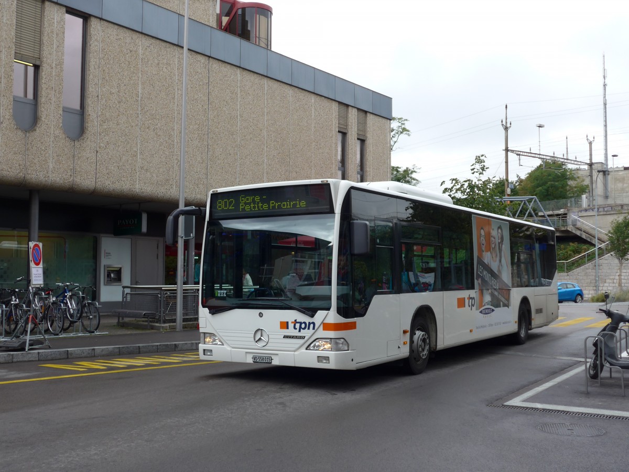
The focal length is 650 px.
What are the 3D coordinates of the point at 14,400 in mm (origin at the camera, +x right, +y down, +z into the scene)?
(-3704, 2038, 8070)

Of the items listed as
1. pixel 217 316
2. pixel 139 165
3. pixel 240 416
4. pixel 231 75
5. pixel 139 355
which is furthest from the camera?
pixel 231 75

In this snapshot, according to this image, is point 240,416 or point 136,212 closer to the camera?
point 240,416

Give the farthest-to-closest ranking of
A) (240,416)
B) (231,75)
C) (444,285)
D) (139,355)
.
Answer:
(231,75), (139,355), (444,285), (240,416)

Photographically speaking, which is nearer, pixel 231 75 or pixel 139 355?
pixel 139 355

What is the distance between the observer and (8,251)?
21.0 metres

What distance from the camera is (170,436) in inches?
244

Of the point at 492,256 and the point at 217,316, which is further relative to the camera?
the point at 492,256

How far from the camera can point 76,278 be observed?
23.3m

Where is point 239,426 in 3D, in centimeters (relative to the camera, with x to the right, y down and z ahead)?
(-76, 194, 663)

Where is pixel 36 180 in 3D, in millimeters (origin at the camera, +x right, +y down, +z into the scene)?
(-7647, -1524, 17984)

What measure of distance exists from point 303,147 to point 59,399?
2041 cm

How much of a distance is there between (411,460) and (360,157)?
88.2 feet

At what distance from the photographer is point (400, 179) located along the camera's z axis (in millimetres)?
55625

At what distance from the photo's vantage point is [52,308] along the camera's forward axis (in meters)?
16.3

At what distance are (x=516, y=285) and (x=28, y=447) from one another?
1188cm

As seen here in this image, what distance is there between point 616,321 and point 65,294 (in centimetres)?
1375

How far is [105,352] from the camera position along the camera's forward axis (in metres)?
13.5

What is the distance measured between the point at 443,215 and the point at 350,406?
4970 millimetres

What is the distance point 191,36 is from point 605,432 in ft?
65.6

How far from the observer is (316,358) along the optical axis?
8.67m

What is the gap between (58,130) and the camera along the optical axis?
1859cm

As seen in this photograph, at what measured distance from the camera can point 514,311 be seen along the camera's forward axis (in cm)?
1491
